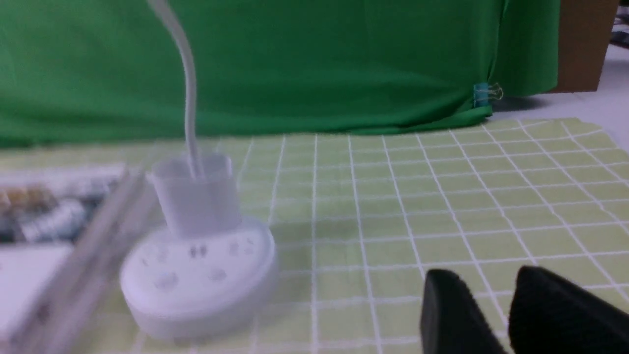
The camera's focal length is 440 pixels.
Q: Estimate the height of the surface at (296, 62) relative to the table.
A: Its height is 0.106 meters.
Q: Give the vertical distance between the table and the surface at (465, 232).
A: It's 0.000 meters up.
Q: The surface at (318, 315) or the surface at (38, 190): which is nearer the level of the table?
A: It's the surface at (318, 315).
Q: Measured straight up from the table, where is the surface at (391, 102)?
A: It's 0.040 meters up.
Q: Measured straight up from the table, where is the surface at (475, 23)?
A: Its height is 0.142 meters.
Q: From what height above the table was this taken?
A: It's 0.270 meters up.
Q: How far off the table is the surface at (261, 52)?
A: It's 0.123 meters up.
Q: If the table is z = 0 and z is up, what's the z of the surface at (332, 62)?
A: Its height is 0.103 meters.
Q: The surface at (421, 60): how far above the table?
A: Its height is 0.097 meters.
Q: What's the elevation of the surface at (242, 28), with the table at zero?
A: It's 0.158 meters up.
